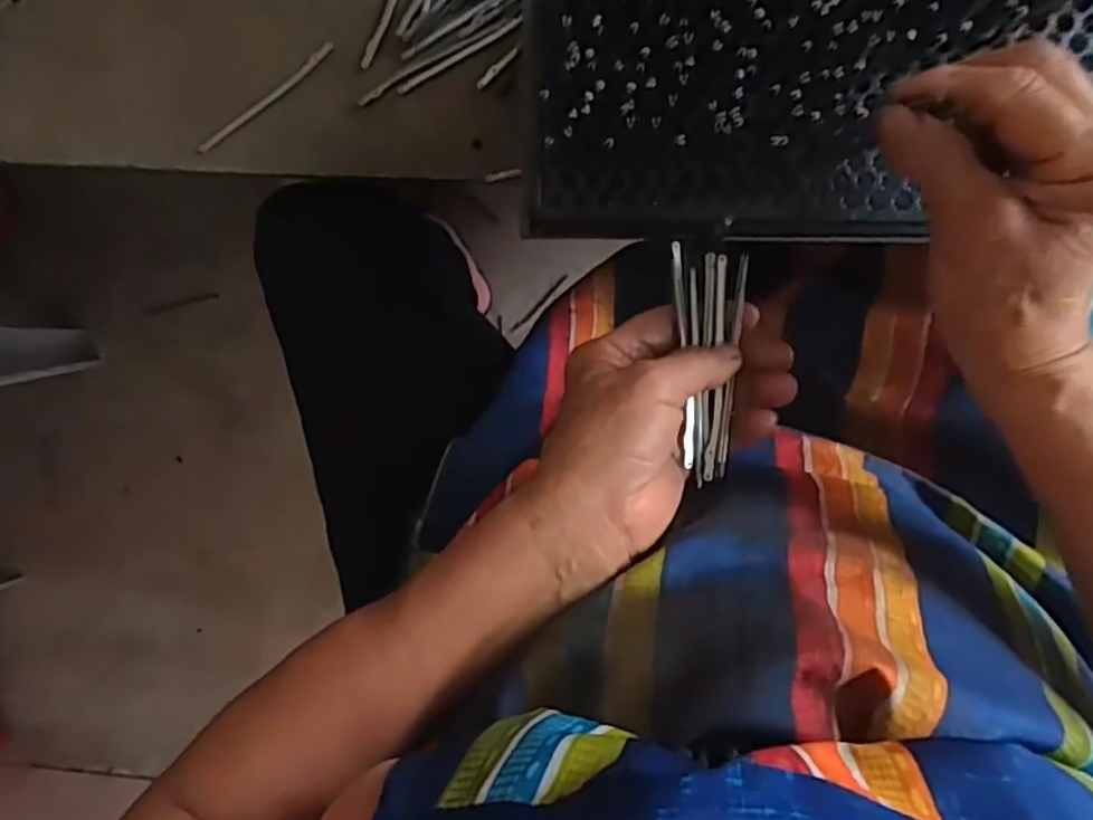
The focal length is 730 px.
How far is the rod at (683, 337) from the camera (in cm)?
35.0
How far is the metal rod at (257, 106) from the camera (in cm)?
45.3
